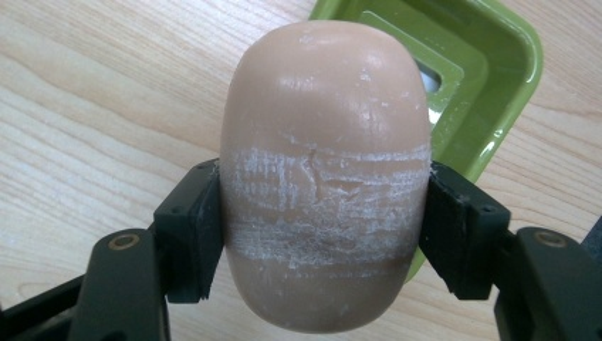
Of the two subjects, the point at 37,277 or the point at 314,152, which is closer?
the point at 314,152

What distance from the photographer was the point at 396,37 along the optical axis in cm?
14.2

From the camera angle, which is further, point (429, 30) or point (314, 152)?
point (429, 30)

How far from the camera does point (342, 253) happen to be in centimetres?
7.5

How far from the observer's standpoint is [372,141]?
0.069 metres

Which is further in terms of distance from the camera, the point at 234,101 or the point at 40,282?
the point at 40,282

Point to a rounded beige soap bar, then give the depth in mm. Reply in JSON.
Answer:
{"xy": [325, 171], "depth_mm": 69}

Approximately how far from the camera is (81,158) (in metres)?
0.154

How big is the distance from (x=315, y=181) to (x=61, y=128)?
147mm

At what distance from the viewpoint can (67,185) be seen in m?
0.156

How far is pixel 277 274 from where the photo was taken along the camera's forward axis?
3.05 inches

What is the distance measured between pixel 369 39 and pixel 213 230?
0.060 meters

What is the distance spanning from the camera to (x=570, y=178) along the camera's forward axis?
0.576 ft

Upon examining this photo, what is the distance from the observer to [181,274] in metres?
0.070

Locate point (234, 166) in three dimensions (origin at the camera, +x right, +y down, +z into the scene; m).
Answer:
(-0.016, -0.001, 0.076)

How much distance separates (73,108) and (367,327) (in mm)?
198

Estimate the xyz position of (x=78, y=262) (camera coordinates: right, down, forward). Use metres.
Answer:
(-0.119, 0.050, 0.165)
